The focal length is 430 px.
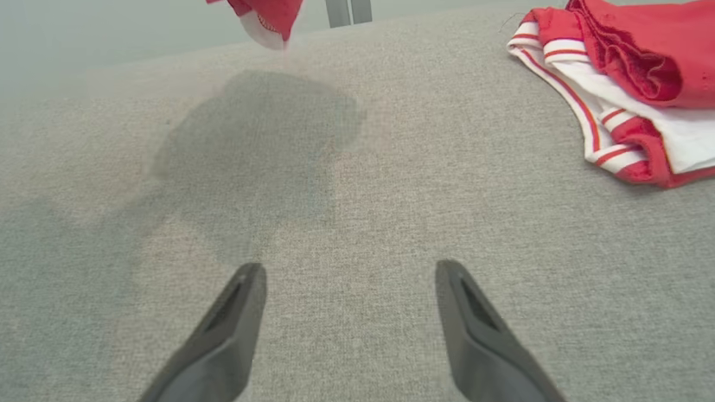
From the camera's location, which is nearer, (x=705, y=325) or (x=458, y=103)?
(x=705, y=325)

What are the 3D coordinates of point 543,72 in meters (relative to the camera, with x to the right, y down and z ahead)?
(0.129, -0.089, 0.311)

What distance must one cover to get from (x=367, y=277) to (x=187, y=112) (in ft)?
0.74

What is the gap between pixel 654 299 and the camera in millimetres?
183

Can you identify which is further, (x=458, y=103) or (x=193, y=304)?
(x=458, y=103)

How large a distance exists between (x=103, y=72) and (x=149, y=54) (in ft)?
1.19

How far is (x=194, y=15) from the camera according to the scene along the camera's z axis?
0.75 m

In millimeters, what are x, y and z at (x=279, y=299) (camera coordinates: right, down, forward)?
(-38, 48, 203)

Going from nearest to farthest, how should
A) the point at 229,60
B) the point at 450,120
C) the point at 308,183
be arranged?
the point at 308,183
the point at 450,120
the point at 229,60

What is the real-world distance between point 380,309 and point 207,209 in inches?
4.90

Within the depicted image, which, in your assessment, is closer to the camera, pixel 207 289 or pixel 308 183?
pixel 207 289

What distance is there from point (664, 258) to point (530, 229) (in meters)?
0.06

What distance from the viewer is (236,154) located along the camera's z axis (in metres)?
0.29

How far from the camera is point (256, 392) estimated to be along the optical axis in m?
0.18

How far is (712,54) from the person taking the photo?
0.24 m

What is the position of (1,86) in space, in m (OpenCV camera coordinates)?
(-0.716, -0.232, 0.825)

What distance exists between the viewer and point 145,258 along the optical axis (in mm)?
232

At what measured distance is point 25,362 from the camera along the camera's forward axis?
19.9 centimetres

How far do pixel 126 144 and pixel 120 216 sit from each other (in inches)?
3.38

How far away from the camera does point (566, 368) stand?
6.68 inches

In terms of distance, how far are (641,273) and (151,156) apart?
0.991ft

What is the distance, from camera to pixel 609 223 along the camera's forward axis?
0.694 ft

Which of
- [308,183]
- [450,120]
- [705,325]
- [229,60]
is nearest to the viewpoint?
[705,325]
